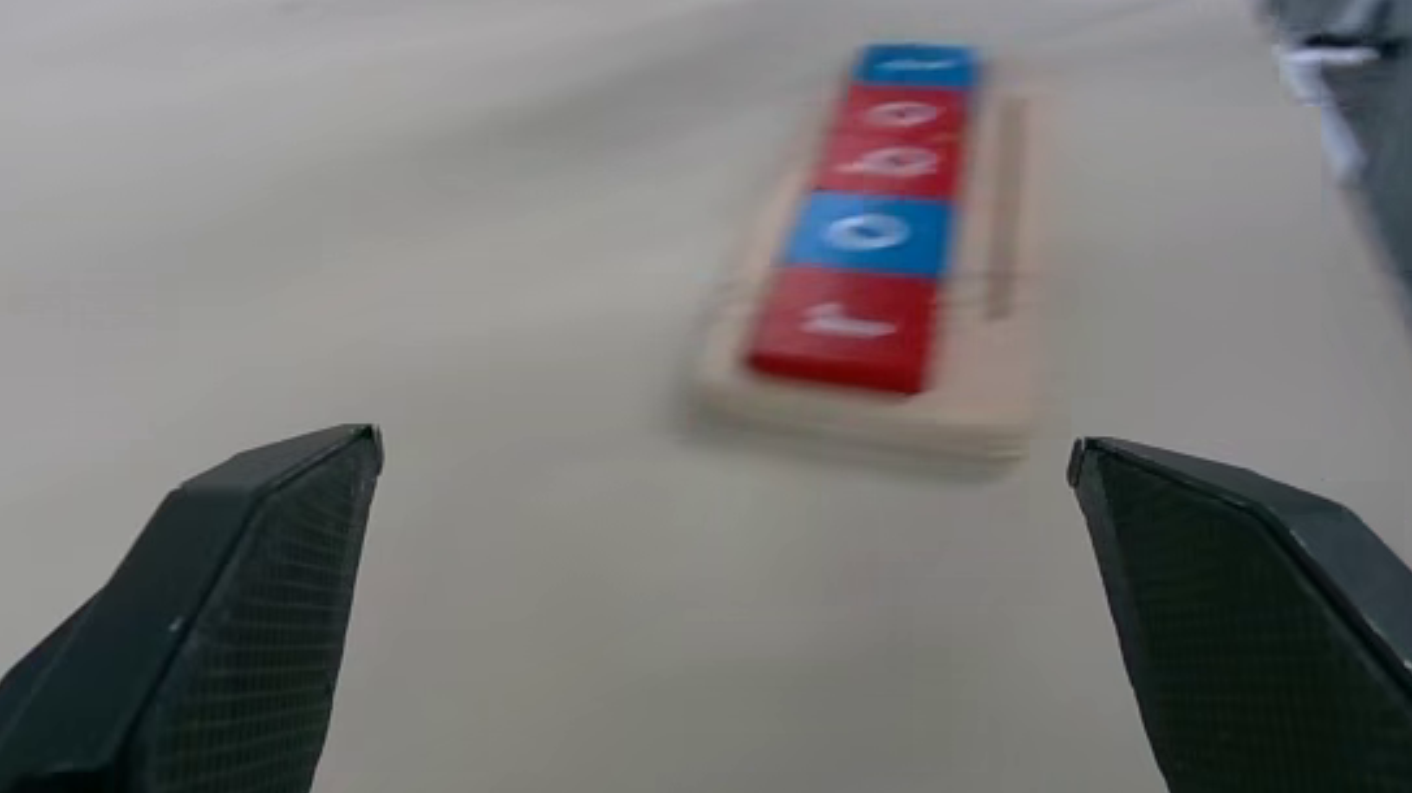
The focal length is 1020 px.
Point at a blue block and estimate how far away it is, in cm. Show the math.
Location: (843, 230)
Endpoints: (797, 226), (947, 241)
Size in the image = sqrt((947 - 797)**2 + (241 - 226)**2) = 151 px
True size ~ 2.9 cm
Distance from the camera = focal length * true size / size in the image = 1020 * 2.9 / 151 = 19.6 cm
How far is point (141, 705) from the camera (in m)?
0.057
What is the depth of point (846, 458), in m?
0.163
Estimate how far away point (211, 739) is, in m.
0.063
